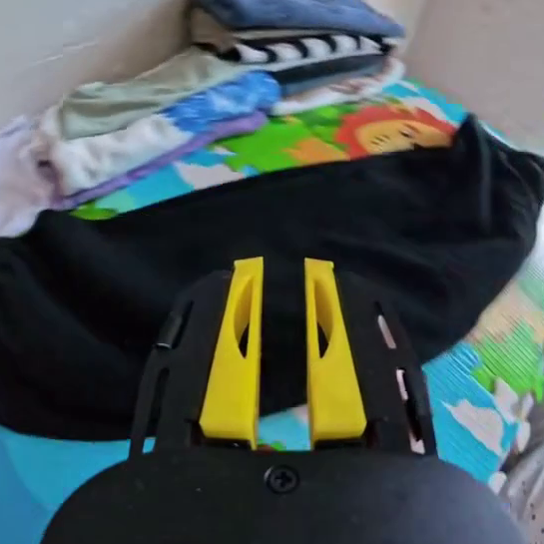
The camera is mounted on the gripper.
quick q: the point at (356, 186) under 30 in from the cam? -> yes
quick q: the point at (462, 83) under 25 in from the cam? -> no
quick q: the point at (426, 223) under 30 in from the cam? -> yes
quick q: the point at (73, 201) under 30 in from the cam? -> yes
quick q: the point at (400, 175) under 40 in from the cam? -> yes
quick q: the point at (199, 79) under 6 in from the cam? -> no
